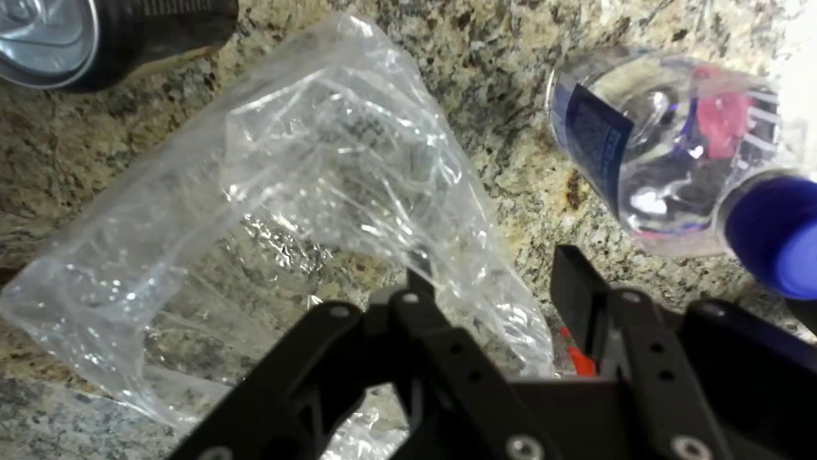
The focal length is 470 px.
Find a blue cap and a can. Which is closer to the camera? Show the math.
Blue cap: at (770, 229), depth ≈ 12.1 cm
Can: at (78, 43), depth ≈ 16.3 cm
Depths: 12.1 < 16.3
Closer: blue cap
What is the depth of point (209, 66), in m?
0.281
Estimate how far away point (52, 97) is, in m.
0.293
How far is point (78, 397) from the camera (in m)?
0.249
